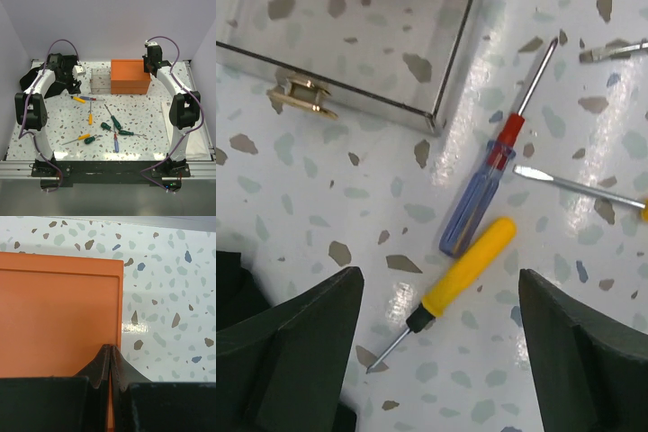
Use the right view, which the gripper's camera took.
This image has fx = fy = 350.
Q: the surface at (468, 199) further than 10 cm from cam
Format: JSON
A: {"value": true}
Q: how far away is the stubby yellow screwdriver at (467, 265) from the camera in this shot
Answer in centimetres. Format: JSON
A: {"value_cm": 23.0}
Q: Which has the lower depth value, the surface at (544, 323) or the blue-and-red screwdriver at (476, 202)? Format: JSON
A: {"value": "surface at (544, 323)"}
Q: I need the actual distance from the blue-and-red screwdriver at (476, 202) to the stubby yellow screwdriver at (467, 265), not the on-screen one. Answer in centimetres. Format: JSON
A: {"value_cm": 4.2}
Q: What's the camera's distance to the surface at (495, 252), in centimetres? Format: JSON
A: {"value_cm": 23.1}
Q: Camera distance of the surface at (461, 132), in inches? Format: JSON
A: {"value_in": 9.5}
